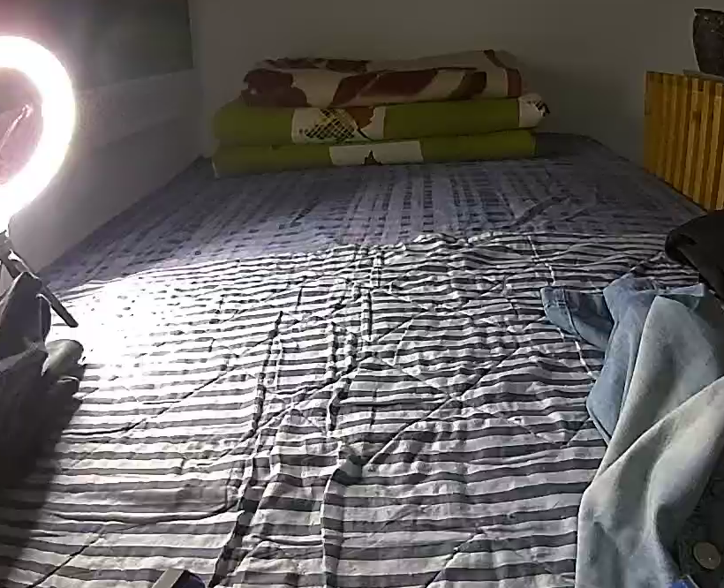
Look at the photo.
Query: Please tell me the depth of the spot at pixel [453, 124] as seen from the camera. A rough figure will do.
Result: Its depth is about 1.4 m.
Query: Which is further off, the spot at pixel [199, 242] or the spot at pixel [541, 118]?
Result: the spot at pixel [541, 118]
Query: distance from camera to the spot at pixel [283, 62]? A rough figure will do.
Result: It's 1.6 m away.
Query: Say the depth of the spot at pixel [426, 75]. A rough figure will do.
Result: It's roughly 1.4 m from the lens.
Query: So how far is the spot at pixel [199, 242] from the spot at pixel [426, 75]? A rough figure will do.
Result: Around 0.8 m, point to point.
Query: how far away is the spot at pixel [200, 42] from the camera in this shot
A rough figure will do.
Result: Close to 1.7 m.
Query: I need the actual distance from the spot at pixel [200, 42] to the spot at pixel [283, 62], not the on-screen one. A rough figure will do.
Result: Around 0.4 m, point to point.
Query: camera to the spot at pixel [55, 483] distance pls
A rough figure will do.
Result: It's roughly 0.4 m from the lens.
